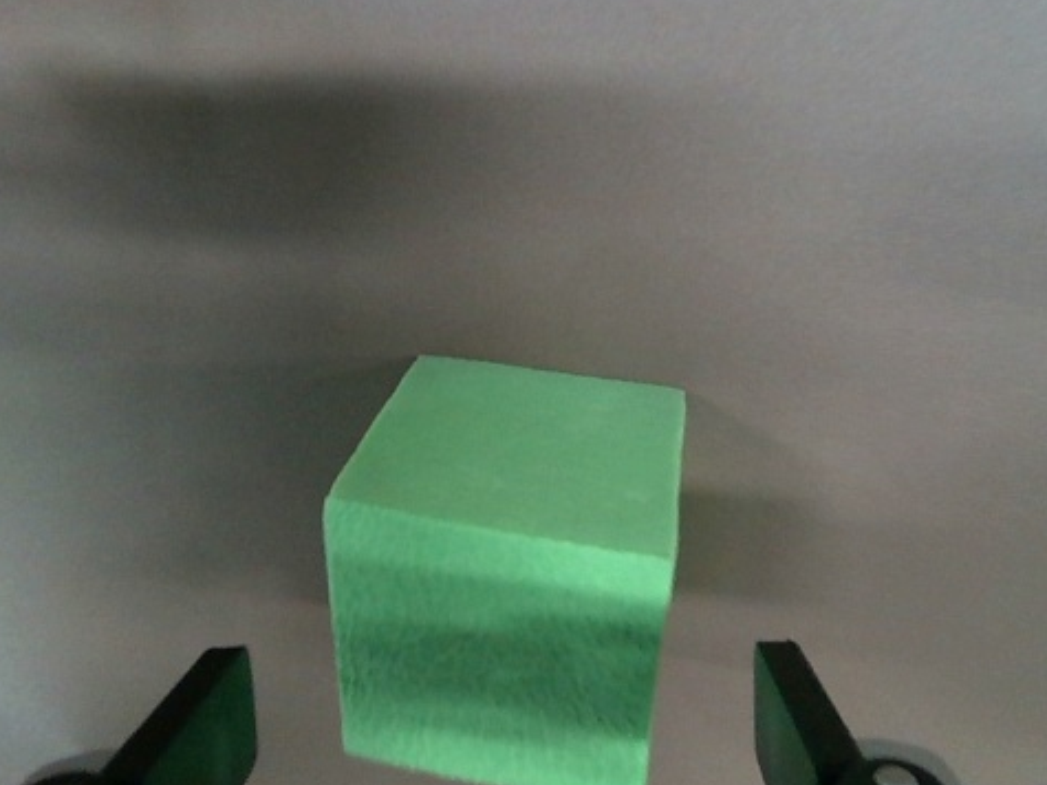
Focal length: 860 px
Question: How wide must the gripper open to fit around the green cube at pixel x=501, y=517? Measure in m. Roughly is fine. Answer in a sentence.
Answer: The true width of the green cube at pixel x=501, y=517 is 0.06m.

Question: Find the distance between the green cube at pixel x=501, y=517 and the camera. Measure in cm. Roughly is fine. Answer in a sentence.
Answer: The camera sees the green cube at pixel x=501, y=517 at a depth of 14cm.

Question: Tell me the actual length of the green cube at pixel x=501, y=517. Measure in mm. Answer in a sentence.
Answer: The real-world length of the green cube at pixel x=501, y=517 comes to approximately 79mm.

